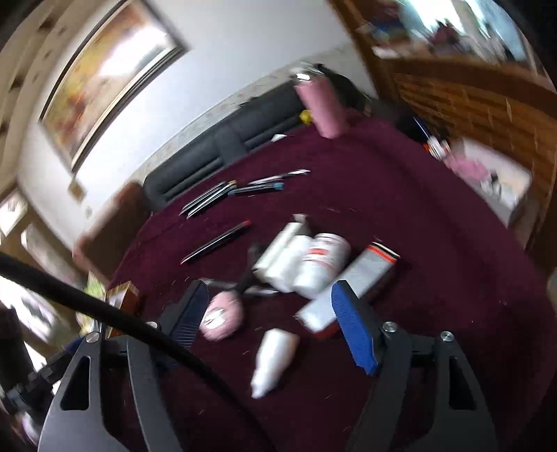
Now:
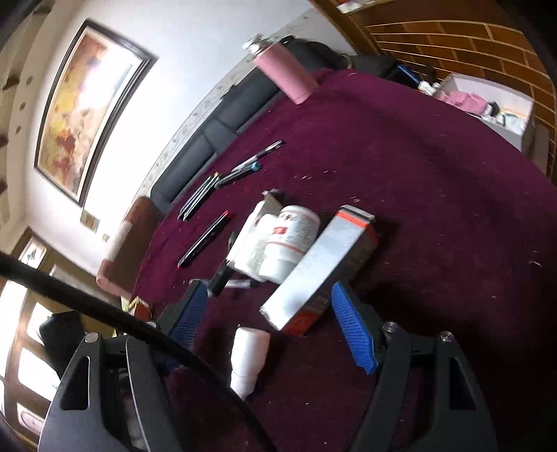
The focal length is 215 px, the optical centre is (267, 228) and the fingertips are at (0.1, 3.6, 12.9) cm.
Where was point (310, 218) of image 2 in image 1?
[345, 246]
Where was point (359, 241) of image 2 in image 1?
[387, 272]
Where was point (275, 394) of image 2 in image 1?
[298, 390]
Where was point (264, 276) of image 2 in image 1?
[298, 287]
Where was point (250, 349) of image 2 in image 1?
[280, 349]
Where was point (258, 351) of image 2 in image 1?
[287, 351]
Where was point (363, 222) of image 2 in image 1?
[391, 258]
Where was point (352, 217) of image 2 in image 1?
[383, 253]
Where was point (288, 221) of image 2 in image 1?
[328, 245]
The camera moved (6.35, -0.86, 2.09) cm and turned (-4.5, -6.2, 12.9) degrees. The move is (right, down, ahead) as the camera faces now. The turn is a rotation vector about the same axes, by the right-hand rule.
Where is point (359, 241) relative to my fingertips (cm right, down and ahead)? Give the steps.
In image 1: (387, 272)
Lens distortion: too large to triangulate
Depth by eye ≈ 12.8 cm
Right of the camera ≈ 5.9 cm
Down from the camera ≈ 0.8 cm
From the fingertips = (right, down, depth) − fingertips = (5.9, 0.8, 12.8) − (0.1, 3.6, 12.9) = (5.8, -2.8, -0.1) cm
Is that point where the fingertips would close? no
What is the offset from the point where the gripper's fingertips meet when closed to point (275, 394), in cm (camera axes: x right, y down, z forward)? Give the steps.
In image 1: (298, 390)
Lens distortion: too large to triangulate
Depth by eye ≈ 12.5 cm
Right of the camera ≈ 0.6 cm
Down from the camera ≈ 12.4 cm
From the fingertips = (right, down, depth) − fingertips = (0.6, 12.4, 12.5) − (0.1, 3.6, 12.9) = (0.5, 8.8, -0.4) cm
Is that point where the fingertips would close? no
